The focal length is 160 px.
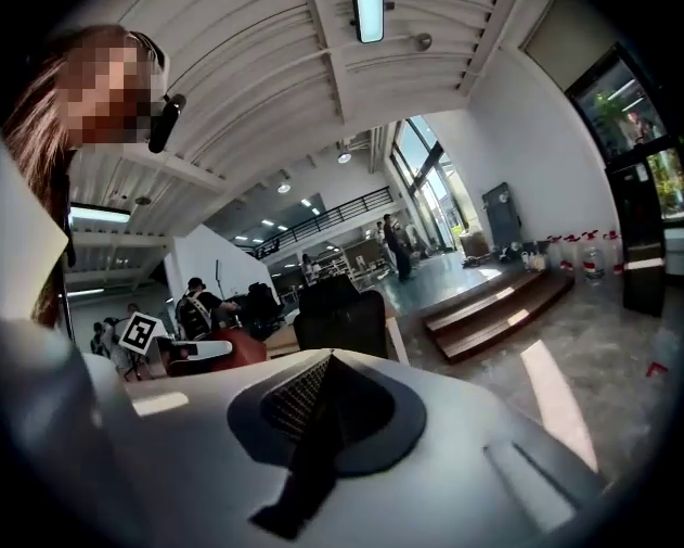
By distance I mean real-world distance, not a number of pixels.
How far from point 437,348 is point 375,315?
1.21m

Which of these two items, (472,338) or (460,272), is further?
(460,272)

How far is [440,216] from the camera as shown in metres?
4.76

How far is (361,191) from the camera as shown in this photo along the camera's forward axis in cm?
644.6

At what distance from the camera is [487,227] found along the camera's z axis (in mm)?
2538

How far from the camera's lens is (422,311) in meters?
1.90

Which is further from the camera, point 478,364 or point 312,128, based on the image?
point 312,128

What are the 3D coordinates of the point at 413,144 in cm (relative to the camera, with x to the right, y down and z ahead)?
(232.5, -411.5, 420.5)

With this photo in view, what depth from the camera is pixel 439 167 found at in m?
3.63

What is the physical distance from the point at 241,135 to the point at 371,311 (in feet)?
7.85

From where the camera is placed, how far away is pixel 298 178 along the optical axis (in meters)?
6.33

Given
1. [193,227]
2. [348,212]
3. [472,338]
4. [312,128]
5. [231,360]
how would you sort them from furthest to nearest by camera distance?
[348,212]
[193,227]
[312,128]
[472,338]
[231,360]

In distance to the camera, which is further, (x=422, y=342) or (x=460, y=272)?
(x=460, y=272)

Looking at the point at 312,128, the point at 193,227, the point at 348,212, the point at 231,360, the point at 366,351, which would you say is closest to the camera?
the point at 231,360

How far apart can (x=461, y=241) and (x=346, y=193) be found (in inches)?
187.61

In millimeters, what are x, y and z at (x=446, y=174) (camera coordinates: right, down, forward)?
(2833, -2676, 3607)

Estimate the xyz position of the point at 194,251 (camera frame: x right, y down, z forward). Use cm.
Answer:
(-324.1, -49.0, 283.9)

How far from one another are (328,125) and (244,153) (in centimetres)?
120.3

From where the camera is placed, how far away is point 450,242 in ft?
15.94

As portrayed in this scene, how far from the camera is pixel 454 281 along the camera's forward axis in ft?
7.57

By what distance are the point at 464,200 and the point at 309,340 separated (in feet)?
15.36

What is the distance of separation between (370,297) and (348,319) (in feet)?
0.52

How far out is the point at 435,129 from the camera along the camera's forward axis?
2.63 m
